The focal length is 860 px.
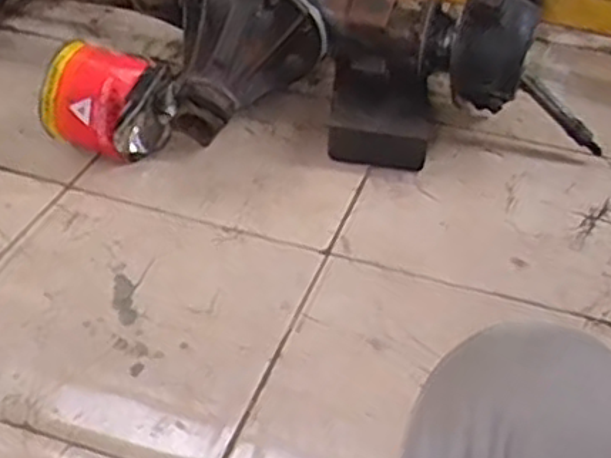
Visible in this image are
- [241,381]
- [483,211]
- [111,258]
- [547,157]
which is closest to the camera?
[241,381]

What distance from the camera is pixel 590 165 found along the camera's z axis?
54.66 inches

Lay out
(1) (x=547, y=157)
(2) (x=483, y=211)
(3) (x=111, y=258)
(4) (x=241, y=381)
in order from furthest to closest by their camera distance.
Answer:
(1) (x=547, y=157) > (2) (x=483, y=211) > (3) (x=111, y=258) > (4) (x=241, y=381)

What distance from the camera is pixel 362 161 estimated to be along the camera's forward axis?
53.64 inches

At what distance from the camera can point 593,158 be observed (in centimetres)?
139.4

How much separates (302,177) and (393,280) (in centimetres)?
26.0

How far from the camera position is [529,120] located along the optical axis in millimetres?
1476

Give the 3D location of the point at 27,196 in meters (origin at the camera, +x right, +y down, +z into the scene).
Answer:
(-0.407, -0.047, 1.265)

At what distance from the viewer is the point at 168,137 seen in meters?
1.387

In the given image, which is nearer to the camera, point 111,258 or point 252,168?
point 111,258

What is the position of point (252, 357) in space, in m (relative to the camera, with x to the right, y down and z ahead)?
(-0.064, 0.158, 1.052)

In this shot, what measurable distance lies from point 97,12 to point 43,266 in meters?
0.706

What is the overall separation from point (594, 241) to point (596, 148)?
21.4 cm

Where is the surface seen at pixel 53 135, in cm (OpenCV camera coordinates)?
(-38.8, -14.3, 133.0)

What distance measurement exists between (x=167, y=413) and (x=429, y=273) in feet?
1.335

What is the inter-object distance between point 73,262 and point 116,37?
2.266 ft

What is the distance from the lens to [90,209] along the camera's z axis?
1.248 m

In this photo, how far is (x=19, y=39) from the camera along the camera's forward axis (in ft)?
5.483

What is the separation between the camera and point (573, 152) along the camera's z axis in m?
1.407

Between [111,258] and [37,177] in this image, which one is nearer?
[111,258]

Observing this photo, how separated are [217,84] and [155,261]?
0.318 metres

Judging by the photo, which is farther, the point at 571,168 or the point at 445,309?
the point at 571,168

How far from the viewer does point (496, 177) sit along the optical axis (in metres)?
1.359
